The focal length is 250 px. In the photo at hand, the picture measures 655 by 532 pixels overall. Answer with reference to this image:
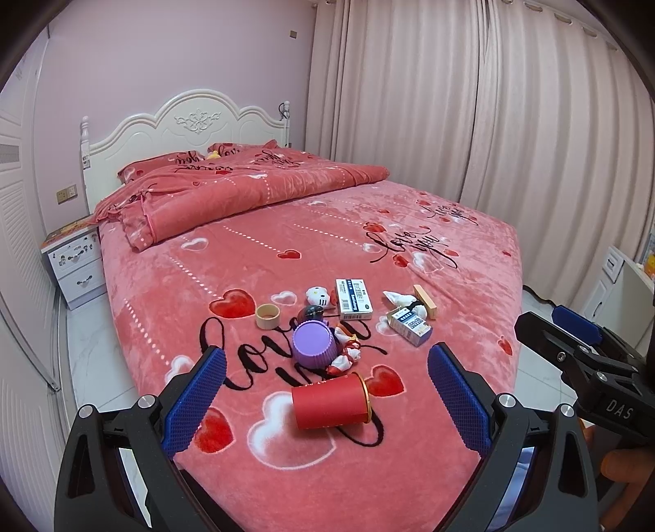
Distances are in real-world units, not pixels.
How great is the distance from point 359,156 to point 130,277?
2.015 metres

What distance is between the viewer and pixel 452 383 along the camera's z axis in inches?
3.35

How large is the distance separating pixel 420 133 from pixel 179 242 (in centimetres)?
182.1

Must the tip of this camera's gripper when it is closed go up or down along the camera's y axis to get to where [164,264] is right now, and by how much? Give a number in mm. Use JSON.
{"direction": "up", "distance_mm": 80}

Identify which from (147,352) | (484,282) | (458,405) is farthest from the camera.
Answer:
(484,282)

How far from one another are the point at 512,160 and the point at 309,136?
6.087ft

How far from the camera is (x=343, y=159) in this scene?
2.104 metres

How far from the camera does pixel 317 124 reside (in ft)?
6.876

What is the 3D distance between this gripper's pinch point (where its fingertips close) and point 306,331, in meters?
0.214

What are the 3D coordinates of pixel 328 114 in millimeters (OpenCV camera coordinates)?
(30, -1557, 1970)

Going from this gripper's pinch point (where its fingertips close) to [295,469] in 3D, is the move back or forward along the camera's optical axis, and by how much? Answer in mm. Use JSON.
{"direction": "forward", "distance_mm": 84}

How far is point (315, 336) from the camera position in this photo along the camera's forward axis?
336 mm

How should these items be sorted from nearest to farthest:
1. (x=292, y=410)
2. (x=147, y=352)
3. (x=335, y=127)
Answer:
(x=292, y=410) < (x=147, y=352) < (x=335, y=127)

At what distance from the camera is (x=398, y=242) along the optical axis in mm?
755

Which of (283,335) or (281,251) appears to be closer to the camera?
(283,335)

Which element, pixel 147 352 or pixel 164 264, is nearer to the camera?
pixel 147 352

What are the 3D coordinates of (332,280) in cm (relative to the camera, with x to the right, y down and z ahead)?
(1.6, -0.4, 55.0)

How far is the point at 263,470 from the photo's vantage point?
0.684ft

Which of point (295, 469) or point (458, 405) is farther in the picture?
point (295, 469)

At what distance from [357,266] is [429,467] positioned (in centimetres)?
47.1

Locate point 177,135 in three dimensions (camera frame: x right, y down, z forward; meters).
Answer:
(-1.093, -1.086, 1.394)

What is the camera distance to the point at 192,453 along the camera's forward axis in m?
0.209

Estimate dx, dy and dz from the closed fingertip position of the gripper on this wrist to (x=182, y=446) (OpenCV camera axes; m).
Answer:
(-0.049, 0.022, -0.068)

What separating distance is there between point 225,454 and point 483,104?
2075 millimetres

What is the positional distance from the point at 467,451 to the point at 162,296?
595 millimetres

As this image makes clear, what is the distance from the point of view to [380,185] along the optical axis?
4.873ft

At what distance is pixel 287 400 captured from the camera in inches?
11.59
